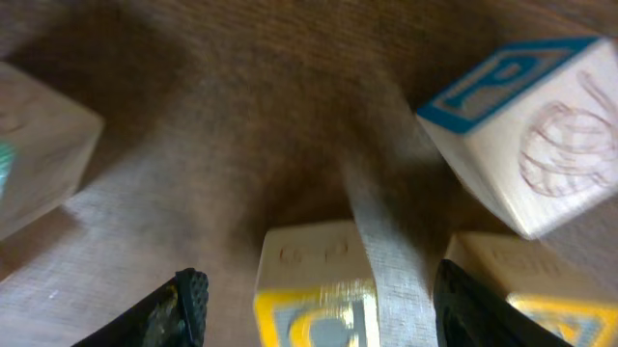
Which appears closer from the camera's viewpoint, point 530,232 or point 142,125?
point 530,232

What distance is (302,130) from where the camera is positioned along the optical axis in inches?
3.77

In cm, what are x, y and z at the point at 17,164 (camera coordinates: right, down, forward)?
(-6.1, -0.2, 6.5)

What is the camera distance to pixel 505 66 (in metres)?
0.076

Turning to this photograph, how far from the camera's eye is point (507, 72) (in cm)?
7.4

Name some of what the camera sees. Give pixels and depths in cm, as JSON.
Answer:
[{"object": "yellow-faced cube", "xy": [314, 280], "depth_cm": 7.9}]

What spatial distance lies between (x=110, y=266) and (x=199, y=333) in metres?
0.045

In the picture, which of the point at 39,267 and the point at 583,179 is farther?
the point at 39,267

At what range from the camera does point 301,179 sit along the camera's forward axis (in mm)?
101

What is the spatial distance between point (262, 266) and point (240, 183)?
2.9cm

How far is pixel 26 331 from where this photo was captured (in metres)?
0.118

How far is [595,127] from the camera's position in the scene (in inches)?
2.50

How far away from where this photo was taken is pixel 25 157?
0.216ft

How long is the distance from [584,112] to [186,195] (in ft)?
0.348

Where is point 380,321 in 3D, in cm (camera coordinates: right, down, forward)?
(2.8, 5.7, 12.0)

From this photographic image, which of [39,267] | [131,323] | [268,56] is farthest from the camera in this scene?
[39,267]

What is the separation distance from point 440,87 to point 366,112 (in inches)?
0.90

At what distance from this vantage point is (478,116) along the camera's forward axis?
68 mm
